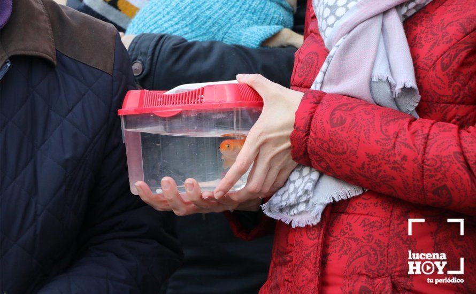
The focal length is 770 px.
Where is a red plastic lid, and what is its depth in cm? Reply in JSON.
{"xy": [190, 100], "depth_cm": 100.2}
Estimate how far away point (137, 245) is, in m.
1.133
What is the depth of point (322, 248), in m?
0.975
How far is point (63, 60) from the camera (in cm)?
106.7
